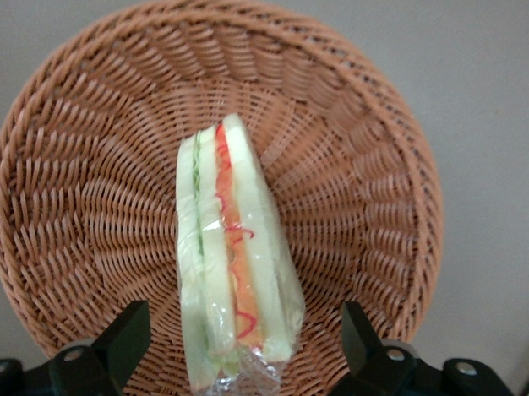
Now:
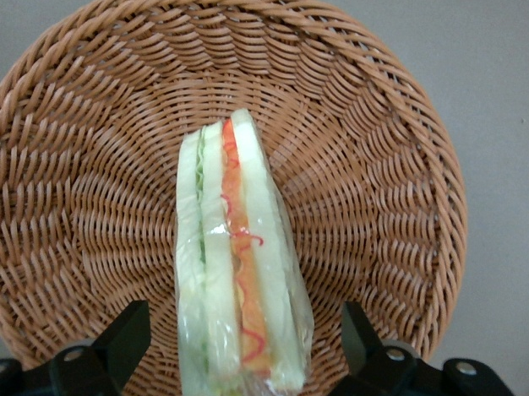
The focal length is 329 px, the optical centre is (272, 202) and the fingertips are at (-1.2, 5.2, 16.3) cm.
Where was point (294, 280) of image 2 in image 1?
[283, 267]
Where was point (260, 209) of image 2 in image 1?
[250, 206]
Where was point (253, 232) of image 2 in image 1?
[244, 226]
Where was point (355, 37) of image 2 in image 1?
[332, 45]
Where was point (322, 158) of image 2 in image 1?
[310, 155]
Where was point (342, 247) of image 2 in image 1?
[332, 237]
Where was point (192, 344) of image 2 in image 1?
[193, 325]
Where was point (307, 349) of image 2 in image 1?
[297, 329]
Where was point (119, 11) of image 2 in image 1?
[116, 32]
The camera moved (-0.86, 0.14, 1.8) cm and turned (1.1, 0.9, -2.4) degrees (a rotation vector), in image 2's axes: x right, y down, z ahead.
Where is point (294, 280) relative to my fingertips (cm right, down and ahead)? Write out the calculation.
In image 1: (283, 267)
Lens distortion: small
Without the rotation = (283, 267) rotated by (-1.1, -0.9, 2.4) degrees = (275, 274)
Parallax in x = 275 - 294 = -19 px
Pixels from centre = 275 - 272 = 3 px
Depth = (focal length * move right - pixels from centre * move ahead) / parallax = (329 * (-0.86) - 3 * 1.8) / (-19) = (-282.94 - 5.4) / (-19) = -288.34 / (-19) = 15.2 cm
Right of the camera = (x - centre x) * depth / focal length = (294 - 272) * 15.2 / 329 = 1.0 cm
Down from the camera = (y - centre y) * depth / focal length = (280 - 202) * 15.2 / 329 = 3.6 cm
From the fingertips = (right, down, depth) - fingertips = (1.0, 3.6, 15.2) - (-1.2, 5.2, 16.3) = (2.2, -1.6, -1.1) cm
Would closing now pinch that exact spot? maybe
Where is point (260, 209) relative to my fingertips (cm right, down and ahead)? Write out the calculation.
In image 1: (250, 206)
Lens distortion: small, but there's too little parallax to triangulate reliably
Estimated depth ≈ 15.5 cm
Right of the camera = (x - centre x) * depth / focal length = (260 - 272) * 15.5 / 329 = -0.6 cm
Down from the camera = (y - centre y) * depth / focal length = (209 - 202) * 15.5 / 329 = 0.3 cm
From the fingertips = (right, down, depth) - fingertips = (-0.6, 0.3, 15.5) - (-1.2, 5.2, 16.3) = (0.6, -4.9, -0.8) cm
Would closing now pinch that exact spot? no
